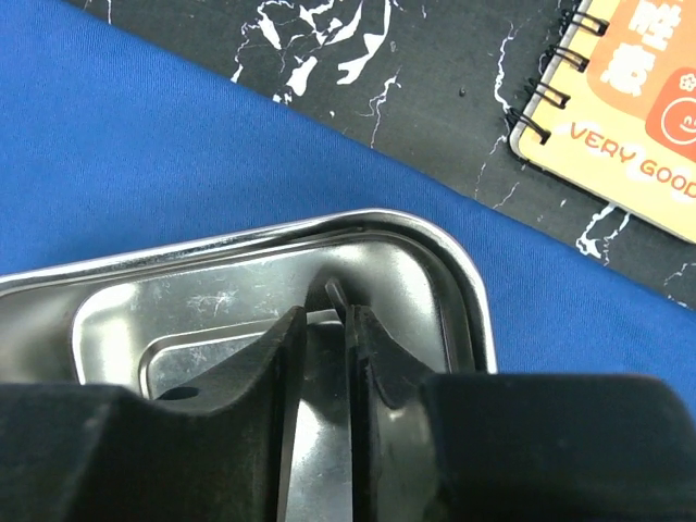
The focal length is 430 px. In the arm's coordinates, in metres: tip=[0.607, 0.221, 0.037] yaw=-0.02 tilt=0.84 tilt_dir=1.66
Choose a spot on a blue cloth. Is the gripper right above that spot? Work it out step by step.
Blue cloth: pixel (134, 149)
Where the gripper would land: (326, 311)
Error right in the picture ≈ -0.072 m
Error up in the picture ≈ 0.059 m
Picture right, in the arm's axes = (cos(yaw), sin(yaw)) = (cos(-0.02), sin(-0.02)) = (1.000, -0.020)
Picture up, in the arm's axes = (-sin(yaw), cos(yaw)) = (0.020, 1.000)
Move = error right * picture right + error up * picture up = -0.072 * (1.000, -0.020) + 0.059 * (0.020, 1.000) = (-0.071, 0.060) m
New position = tip + move = (0.607, 0.221) + (-0.071, 0.060) = (0.536, 0.281) m
Length of the move = sqrt((-0.071)^2 + 0.060^2) = 0.093 m
Lined up (within 0.02 m)? 0.093 >= 0.02, so no
